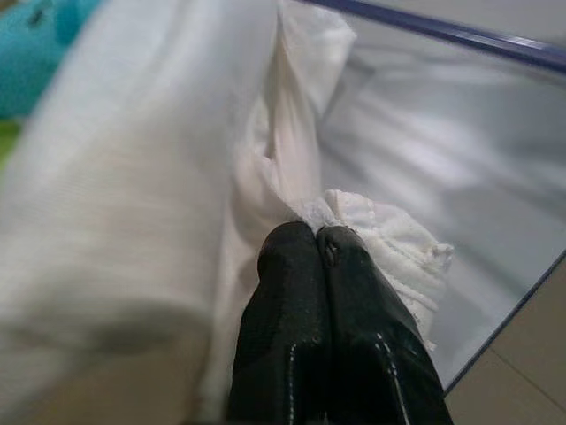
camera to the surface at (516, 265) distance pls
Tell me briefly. The surface at (516, 265) appears at a camera distance of 12.9 centimetres.
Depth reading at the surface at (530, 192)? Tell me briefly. In this image, the depth of the surface at (530, 192) is roughly 15.3 centimetres.
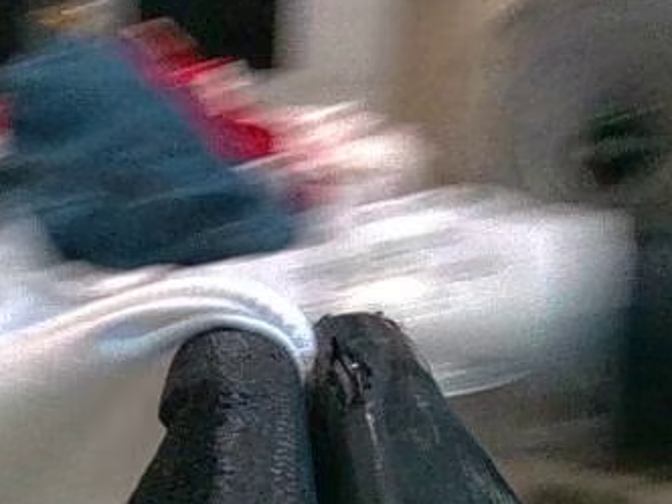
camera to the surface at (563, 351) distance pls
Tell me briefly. The surface at (563, 351) appears at a camera distance of 17.5 centimetres.
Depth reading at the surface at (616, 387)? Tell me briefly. In this image, the depth of the surface at (616, 387) is roughly 17.4 centimetres.
